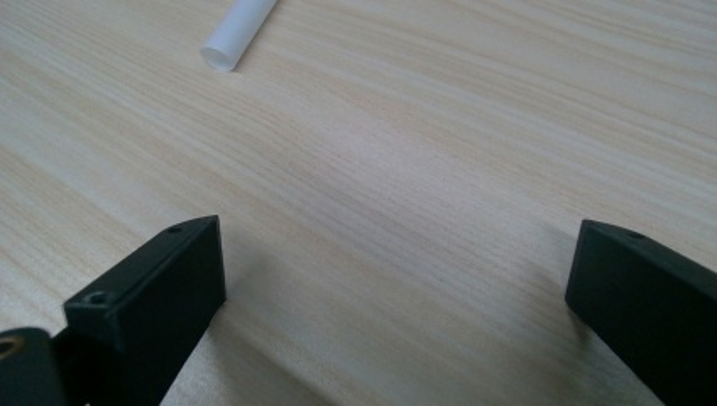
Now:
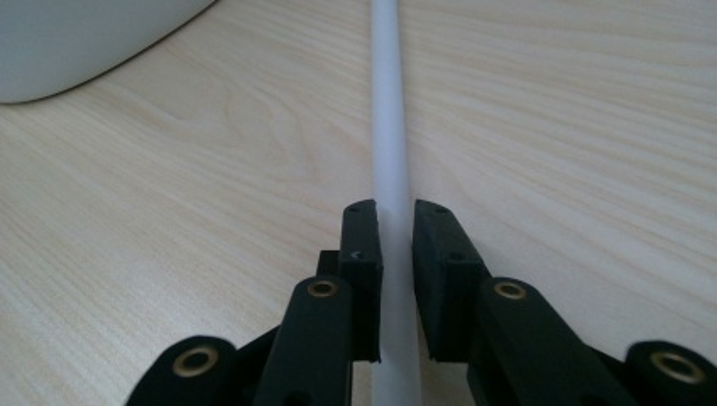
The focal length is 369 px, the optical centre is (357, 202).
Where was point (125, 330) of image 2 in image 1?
[103, 47]
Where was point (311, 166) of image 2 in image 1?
out of view
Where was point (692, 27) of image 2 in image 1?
out of view
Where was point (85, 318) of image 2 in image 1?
[65, 41]
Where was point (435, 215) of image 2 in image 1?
on the gripper
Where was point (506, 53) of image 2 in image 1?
out of view
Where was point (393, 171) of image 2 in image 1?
out of view
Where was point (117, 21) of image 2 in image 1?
out of view
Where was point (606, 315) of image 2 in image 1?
[488, 37]
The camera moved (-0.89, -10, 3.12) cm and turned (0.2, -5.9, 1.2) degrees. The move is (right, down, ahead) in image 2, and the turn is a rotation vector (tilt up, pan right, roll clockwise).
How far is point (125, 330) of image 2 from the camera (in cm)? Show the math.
Same point in image 1: (103, 47)
Lens distortion: small
Corrected for the turn = (103, 47) rotated by (-0.2, 5.9, -1.2) degrees = (153, 63)
Parallax in y = 63 - 330 = -267 px
Pixels from centre = 63 - 202 = -139 px
Depth = (focal length × move down - pixels from centre × move ahead) / parallax = (369 × (-10) - (-139) × 3.12) / (-267) = (-3690 - (-433.68)) / (-267) = -3256.32 / (-267) = 12.2 cm
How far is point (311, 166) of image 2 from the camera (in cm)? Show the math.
Same point in image 1: out of view, so can't triangulate
Estimated depth ≈ 14.3 cm
